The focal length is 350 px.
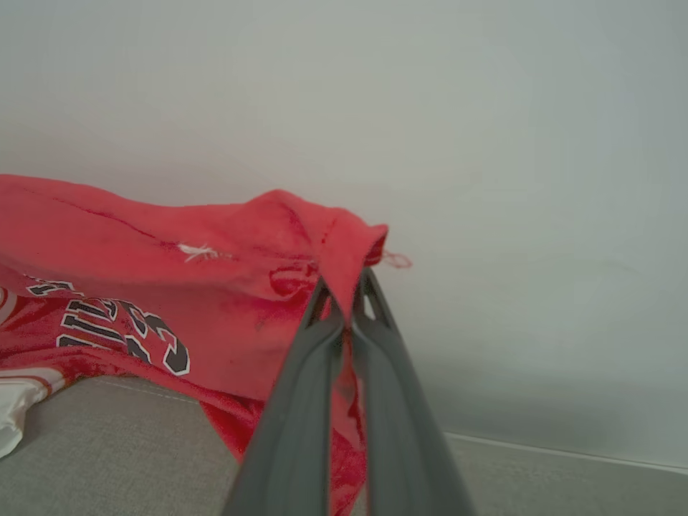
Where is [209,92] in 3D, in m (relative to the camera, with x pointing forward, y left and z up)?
(0.231, 0.090, 0.111)

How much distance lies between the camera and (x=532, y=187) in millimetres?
240

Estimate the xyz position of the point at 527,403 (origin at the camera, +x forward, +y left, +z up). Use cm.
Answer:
(40.4, -21.3, -16.9)

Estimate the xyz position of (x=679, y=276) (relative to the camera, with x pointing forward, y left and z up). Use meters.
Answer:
(0.267, -0.264, -0.014)

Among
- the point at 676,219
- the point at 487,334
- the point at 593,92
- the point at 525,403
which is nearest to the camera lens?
the point at 593,92

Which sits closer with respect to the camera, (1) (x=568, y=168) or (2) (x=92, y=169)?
(1) (x=568, y=168)

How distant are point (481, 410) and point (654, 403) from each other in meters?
0.19

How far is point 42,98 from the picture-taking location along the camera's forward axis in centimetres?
24.9

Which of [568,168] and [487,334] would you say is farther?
[487,334]

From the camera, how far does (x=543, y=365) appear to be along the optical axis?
0.36 metres

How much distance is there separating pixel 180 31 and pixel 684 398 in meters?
0.59

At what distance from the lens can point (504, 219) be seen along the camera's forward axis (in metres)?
0.26

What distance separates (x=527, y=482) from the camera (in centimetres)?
24.0

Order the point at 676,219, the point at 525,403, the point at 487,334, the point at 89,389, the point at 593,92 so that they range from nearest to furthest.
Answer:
the point at 593,92, the point at 676,219, the point at 89,389, the point at 487,334, the point at 525,403

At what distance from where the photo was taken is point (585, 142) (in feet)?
0.71

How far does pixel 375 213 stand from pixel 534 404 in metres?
0.31

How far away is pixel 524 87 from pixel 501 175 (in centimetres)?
5.5

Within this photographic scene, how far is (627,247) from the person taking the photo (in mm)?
258

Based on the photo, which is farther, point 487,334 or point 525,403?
point 525,403

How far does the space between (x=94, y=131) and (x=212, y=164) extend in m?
0.09

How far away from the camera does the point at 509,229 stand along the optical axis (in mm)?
263

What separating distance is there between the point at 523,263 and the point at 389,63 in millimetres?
183

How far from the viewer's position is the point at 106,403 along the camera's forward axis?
26.7cm
